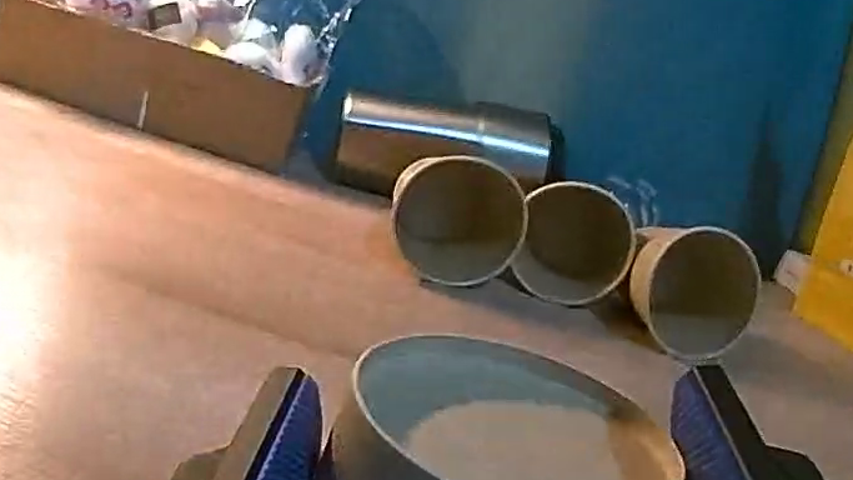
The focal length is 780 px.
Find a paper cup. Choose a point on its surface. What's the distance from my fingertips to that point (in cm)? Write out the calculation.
Where the fingertips would meet: at (507, 392), depth ≈ 12.9 cm
Paper cup: at (460, 210), depth ≈ 44.5 cm
Ahead = object depth − fingertip depth = 44.5 − 12.9 = 31.6 cm
Right of the fingertips ≈ -2.5 cm
Down from the fingertips ≈ -1.8 cm
Distance = √(ahead² + right² + down²) = √(31.6² + (-2.5)² + (-1.8)²) = 31.7 cm
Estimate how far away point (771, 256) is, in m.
0.693
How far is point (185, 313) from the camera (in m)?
0.286
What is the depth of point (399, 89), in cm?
65.9
